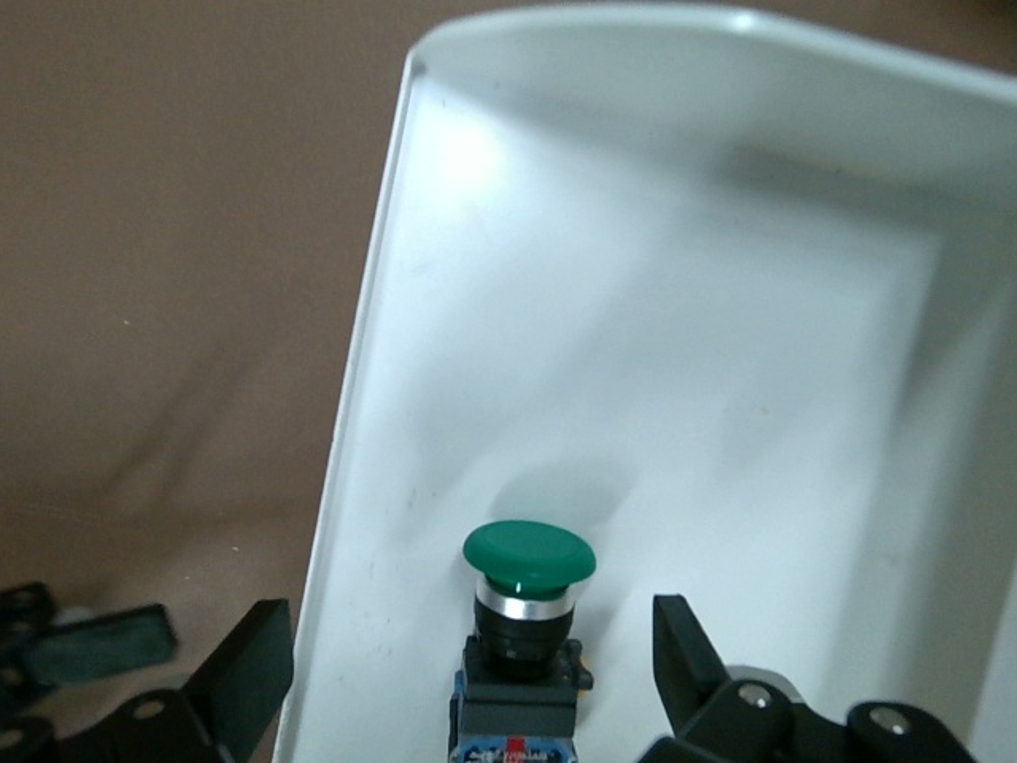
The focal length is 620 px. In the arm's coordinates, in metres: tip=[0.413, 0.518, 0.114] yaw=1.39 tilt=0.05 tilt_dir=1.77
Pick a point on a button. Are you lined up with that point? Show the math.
Button: pixel (529, 557)
Where the gripper would land: (472, 590)
Gap right in the picture: about 0.016 m
Gap up in the picture: about 0.010 m
Picture right, in the arm's axes = (cos(yaw), sin(yaw)) = (cos(1.39), sin(1.39)) = (0.180, 0.984)
Picture up, in the arm's axes = (-sin(yaw), cos(yaw)) = (-0.984, 0.180)
Move = gap right * picture right + gap up * picture up = 0.016 * (0.180, 0.984) + 0.010 * (-0.984, 0.180) = (-0.007, 0.018) m
Goal = tip + move = (0.413, 0.518) + (-0.007, 0.018) = (0.406, 0.536) m
Distance to move = sqrt((-0.007)^2 + 0.018^2) = 0.019 m
Lined up (within 0.02 m)? 0.019 < 0.02, so yes
